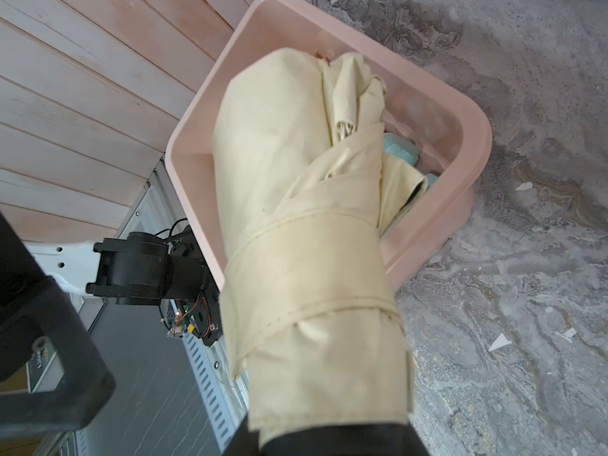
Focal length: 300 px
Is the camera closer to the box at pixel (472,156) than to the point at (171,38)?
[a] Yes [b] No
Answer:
a
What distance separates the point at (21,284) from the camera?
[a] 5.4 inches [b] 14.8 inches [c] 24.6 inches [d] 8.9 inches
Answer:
a
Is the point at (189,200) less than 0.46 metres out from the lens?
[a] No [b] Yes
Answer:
b
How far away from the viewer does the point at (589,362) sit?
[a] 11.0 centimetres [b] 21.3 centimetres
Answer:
b
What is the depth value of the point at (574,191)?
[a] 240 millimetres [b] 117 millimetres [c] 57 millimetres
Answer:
a
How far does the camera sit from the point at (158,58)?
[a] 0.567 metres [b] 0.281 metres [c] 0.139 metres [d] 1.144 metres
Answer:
a
